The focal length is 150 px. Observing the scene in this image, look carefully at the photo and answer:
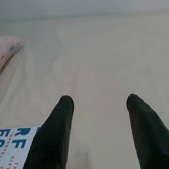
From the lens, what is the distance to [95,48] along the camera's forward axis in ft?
2.084

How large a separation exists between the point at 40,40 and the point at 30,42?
0.050 meters

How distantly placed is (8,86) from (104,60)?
1.219 ft

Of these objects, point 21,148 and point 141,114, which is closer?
point 141,114

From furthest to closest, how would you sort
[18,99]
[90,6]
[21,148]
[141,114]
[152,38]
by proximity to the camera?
[90,6] > [152,38] > [18,99] > [21,148] > [141,114]

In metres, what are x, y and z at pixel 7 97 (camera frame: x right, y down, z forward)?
(-0.264, 0.045, 0.523)

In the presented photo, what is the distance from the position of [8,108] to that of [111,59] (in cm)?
39.7

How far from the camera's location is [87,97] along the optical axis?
47.2 cm

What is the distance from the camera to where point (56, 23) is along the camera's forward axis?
843mm

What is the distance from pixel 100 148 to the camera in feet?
1.192

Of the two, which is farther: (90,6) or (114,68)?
(90,6)

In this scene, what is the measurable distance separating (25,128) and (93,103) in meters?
0.205

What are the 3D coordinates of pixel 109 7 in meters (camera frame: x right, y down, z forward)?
(0.143, -0.433, 0.835)

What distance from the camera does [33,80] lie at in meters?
0.559

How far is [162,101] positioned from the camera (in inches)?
16.58

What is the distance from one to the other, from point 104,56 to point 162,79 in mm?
227

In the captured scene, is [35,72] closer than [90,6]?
Yes

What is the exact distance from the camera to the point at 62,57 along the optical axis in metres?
0.623

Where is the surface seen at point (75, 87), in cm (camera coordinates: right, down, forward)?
(-3.1, 0.9, 50.6)

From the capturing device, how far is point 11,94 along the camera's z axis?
0.528m

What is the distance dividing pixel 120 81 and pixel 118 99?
0.246 feet

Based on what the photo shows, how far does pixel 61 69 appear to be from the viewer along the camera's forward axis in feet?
1.894

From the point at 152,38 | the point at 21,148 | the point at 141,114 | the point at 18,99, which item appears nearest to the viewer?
the point at 141,114
